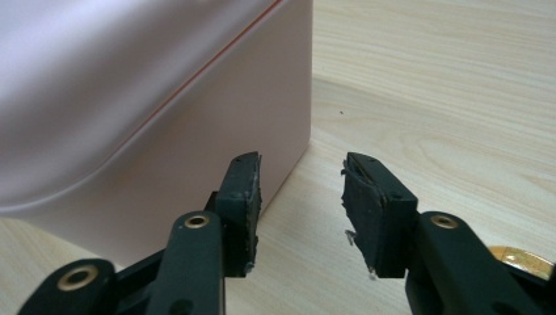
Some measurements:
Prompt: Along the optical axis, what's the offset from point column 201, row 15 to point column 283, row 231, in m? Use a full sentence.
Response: From the viewpoint, point column 283, row 231 is farther than point column 201, row 15 by approximately 0.109 metres.

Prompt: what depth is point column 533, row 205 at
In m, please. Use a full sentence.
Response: The range from the camera to point column 533, row 205 is 0.182 metres.

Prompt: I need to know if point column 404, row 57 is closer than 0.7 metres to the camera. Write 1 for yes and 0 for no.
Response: 1

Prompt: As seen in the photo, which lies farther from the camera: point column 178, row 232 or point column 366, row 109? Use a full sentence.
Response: In this photo, of point column 178, row 232 and point column 366, row 109, the more distant one is point column 366, row 109.

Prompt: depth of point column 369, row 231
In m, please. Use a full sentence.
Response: The distance between the lens and point column 369, row 231 is 0.080 metres.

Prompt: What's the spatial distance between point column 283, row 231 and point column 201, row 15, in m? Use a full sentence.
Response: Point column 283, row 231 and point column 201, row 15 are 0.143 metres apart.

